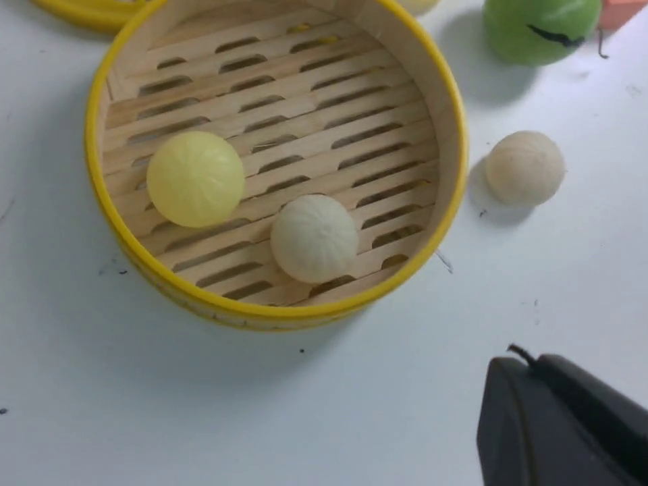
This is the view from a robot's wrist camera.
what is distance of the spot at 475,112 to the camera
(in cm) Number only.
45
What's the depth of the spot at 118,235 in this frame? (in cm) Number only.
32
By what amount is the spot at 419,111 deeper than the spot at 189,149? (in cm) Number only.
7
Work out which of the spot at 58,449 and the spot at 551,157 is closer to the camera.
spot at 58,449
